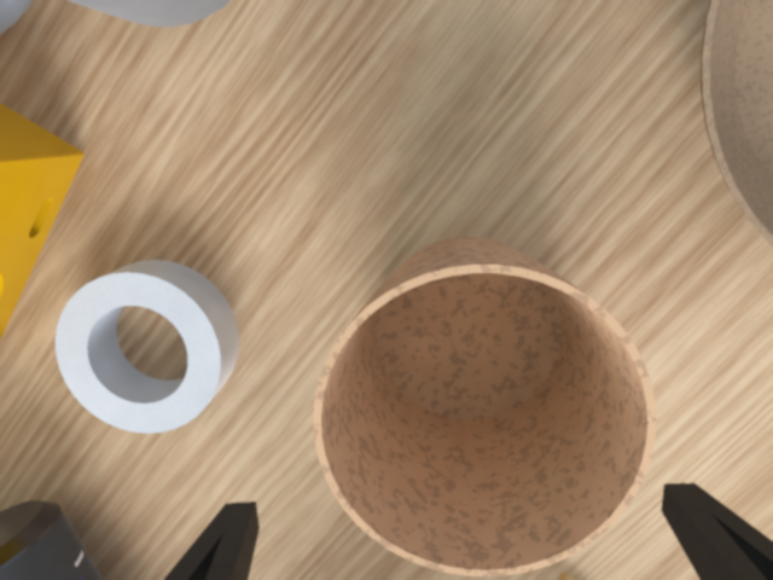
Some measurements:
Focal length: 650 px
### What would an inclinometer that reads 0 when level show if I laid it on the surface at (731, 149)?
53°

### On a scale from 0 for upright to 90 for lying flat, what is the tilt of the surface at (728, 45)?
41°

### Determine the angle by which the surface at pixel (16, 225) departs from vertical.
0°

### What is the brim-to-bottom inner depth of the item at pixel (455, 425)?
6.5 centimeters

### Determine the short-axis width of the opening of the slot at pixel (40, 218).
0.6 centimeters

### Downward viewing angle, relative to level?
75°

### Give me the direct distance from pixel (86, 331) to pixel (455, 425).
11.8 centimeters

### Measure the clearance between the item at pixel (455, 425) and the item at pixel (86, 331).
4.4 centimeters

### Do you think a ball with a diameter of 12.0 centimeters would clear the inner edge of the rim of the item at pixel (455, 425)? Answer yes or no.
No

